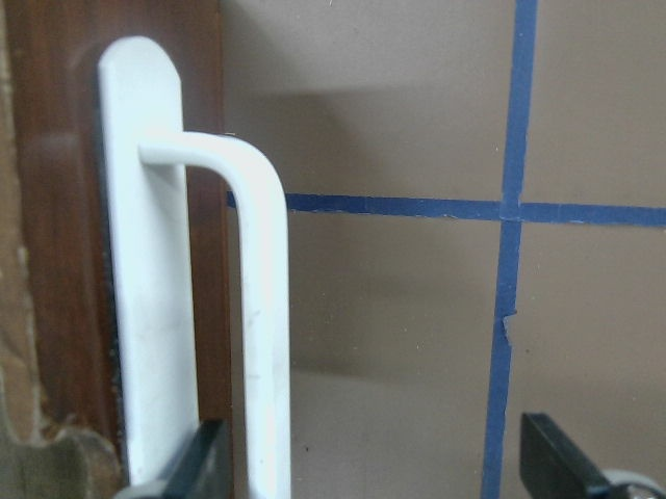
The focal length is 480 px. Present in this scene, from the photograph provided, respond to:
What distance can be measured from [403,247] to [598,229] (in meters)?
0.096

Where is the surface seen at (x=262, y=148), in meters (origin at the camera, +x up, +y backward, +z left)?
(0.056, -0.274, 0.043)

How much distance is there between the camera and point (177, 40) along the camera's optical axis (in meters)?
0.169

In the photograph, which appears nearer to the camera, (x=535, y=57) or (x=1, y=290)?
(x=1, y=290)

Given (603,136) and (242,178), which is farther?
(603,136)

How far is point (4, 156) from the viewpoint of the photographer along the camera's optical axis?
96 mm

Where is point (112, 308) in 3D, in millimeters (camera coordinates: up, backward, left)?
(-16, -121, 57)

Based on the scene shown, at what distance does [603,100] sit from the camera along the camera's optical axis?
0.224 meters

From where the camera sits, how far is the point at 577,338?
0.244 meters

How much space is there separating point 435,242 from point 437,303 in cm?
3.3

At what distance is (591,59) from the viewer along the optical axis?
0.223m

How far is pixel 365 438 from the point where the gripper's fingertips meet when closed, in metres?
0.136

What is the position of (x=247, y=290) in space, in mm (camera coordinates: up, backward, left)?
(-11, -118, 23)

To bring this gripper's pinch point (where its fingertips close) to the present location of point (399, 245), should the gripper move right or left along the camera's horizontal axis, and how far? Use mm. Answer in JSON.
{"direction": "right", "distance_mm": 22}

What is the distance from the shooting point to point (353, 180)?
10.34 inches

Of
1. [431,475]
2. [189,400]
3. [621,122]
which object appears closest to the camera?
[189,400]

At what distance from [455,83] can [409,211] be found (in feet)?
0.224

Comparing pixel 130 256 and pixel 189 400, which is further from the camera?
pixel 189 400

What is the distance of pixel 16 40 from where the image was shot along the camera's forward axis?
0.330ft

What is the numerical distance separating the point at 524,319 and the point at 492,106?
110 mm

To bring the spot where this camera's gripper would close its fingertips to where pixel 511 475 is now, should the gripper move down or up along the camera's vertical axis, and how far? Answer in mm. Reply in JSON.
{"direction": "down", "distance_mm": 66}

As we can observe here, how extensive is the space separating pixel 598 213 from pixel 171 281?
20.1 centimetres

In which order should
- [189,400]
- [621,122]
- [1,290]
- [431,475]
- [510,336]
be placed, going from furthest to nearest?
[431,475], [510,336], [621,122], [189,400], [1,290]

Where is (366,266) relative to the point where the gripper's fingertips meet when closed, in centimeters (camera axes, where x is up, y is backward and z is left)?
(4.9, -10.9, -0.5)

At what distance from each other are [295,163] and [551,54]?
140mm

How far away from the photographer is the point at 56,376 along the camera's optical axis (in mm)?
111

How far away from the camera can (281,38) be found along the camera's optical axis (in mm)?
261
